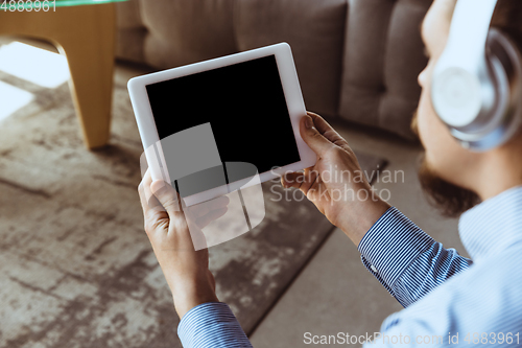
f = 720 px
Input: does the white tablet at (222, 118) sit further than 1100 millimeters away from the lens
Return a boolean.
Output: false
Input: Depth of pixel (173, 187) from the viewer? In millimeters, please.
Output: ~834 millimeters
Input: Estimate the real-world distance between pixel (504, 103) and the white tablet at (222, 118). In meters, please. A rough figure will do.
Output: ~0.37 meters
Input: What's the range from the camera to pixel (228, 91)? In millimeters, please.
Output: ~851 millimeters
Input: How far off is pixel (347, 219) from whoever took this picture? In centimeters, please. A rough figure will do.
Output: ~88 centimeters
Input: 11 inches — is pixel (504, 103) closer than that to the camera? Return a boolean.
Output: false
